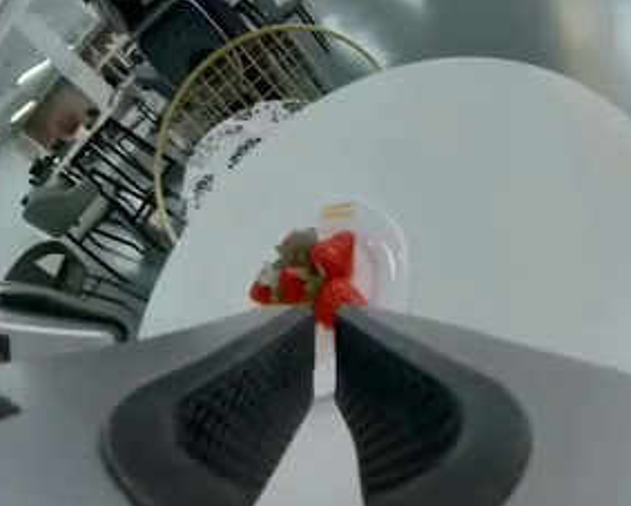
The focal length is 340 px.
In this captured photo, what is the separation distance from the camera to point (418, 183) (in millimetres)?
268

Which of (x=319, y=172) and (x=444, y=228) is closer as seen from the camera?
(x=444, y=228)

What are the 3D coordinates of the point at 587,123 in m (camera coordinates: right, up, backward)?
(0.196, 0.080, -0.187)

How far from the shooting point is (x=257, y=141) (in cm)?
71.0

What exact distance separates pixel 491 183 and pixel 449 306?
0.09 m

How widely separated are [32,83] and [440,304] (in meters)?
6.20

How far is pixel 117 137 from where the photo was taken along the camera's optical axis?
2452mm

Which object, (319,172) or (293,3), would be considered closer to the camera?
(319,172)

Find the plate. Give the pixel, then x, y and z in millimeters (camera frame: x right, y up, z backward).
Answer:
(375, 239), at (48, 10, -271)

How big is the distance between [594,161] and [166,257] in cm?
216.3

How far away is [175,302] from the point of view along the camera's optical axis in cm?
40.6

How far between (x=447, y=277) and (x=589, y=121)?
154 mm

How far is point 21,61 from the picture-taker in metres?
3.38

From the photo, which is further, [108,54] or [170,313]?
[108,54]

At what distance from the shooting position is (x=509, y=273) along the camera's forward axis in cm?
19.2

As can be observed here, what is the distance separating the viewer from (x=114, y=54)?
3.50m

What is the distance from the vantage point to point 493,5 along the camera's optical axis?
1345 millimetres

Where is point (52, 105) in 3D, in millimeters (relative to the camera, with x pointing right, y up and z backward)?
(-4104, 1970, -4102)
